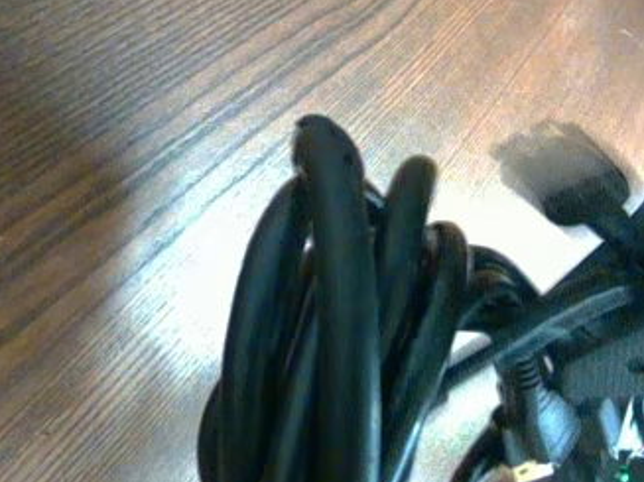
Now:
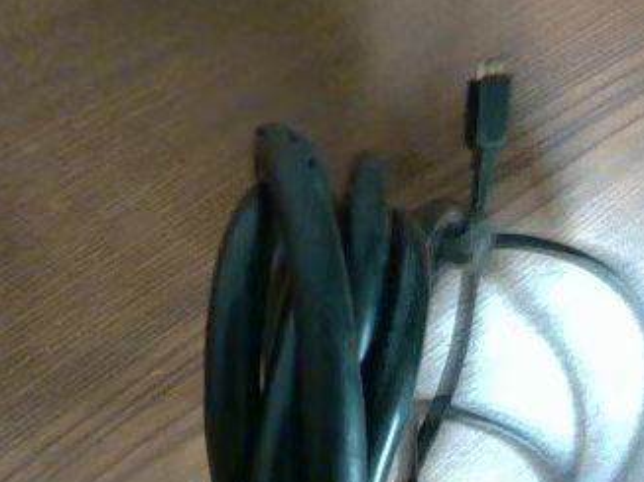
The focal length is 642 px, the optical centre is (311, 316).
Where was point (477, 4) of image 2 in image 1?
out of view
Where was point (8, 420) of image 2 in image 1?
out of view
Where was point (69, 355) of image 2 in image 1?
out of view
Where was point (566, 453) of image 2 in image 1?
hidden
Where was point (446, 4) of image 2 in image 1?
out of view
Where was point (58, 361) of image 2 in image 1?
out of view
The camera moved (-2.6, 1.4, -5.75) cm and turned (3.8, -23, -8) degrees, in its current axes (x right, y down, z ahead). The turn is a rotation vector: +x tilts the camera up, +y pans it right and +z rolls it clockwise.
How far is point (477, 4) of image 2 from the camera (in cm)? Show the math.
Same point in image 1: out of view, so can't triangulate
Estimated depth ≈ 25.8 cm
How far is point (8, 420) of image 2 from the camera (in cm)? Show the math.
Same point in image 1: out of view, so can't triangulate
Estimated depth ≈ 18.9 cm
